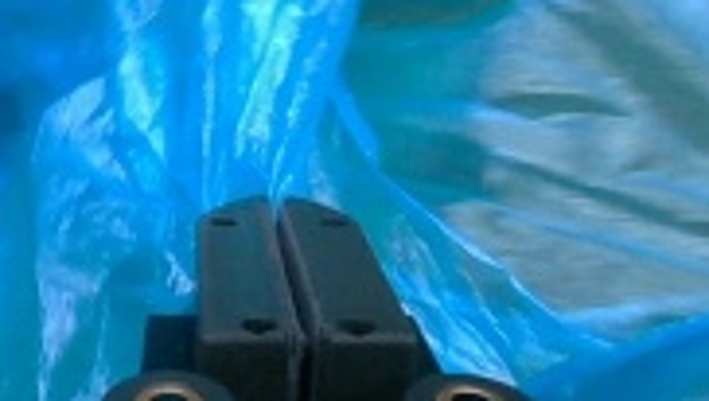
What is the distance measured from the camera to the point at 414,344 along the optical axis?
8.1cm

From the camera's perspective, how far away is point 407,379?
0.080m

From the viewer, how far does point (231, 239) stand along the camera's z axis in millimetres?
101

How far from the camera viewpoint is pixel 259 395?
0.259ft

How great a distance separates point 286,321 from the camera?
8.2cm
